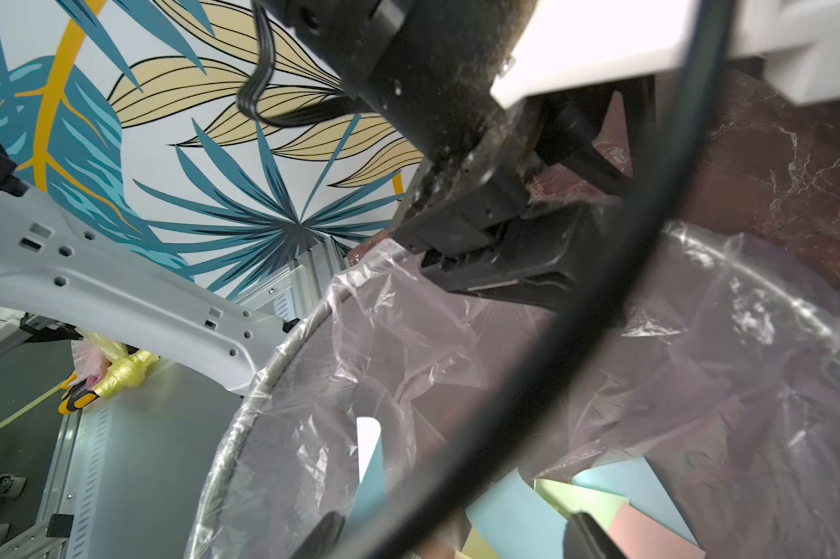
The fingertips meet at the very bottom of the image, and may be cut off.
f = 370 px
From the end effector fingertips to the yellow sticky note at <573, 499> it is 0.203 m.
The approach-axis offset between the TCP and the pale blue sticky note at <515, 520> is 0.108 m.
Compared with the jaws, the pale blue sticky note at <515, 520> is off to the right.
